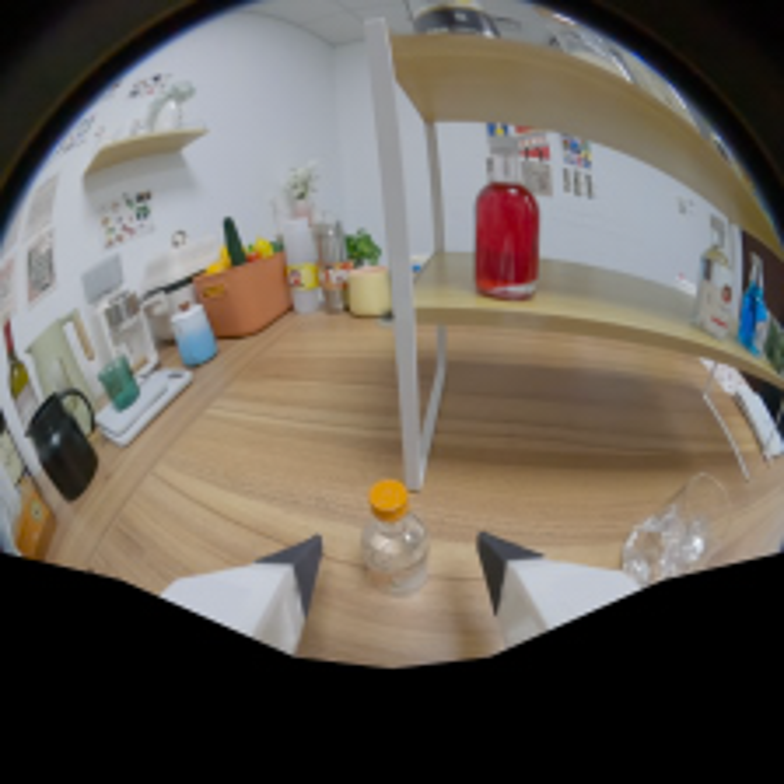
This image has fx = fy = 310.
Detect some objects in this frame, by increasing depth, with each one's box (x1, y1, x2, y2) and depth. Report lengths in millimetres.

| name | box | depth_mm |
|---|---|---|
| red liquid bottle | [476, 154, 539, 301] | 131 |
| clear bottle with orange cap | [360, 480, 430, 595] | 143 |
| blue and white canister | [172, 304, 217, 368] | 460 |
| orange basket | [192, 252, 290, 336] | 536 |
| potted green plant | [346, 228, 382, 270] | 1226 |

